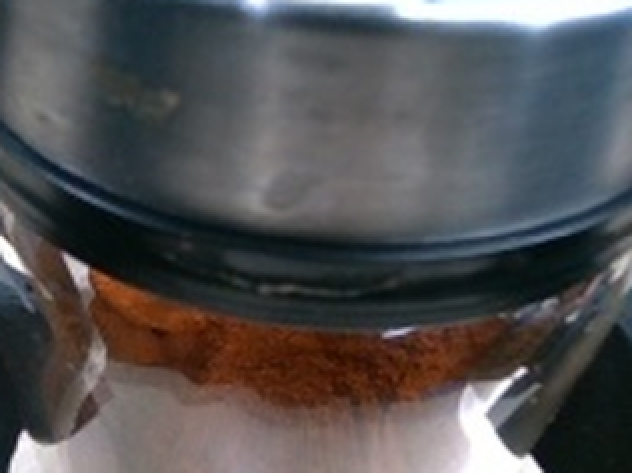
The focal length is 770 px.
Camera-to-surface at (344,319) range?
The camera is 0.054 m from the surface at (344,319).

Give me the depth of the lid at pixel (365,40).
Approximately 0.041 m.

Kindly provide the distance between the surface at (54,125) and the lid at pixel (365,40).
About 0.021 m.

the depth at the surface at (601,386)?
0.088 m, roughly.

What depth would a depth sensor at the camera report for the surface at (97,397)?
Close to 0.065 m.

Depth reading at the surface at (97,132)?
Approximately 0.047 m.

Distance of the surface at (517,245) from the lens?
0.054 m.

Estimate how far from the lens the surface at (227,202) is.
0.048 m from the camera.

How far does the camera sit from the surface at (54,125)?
It's roughly 0.048 m from the lens.

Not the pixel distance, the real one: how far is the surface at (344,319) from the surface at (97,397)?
Around 0.025 m.

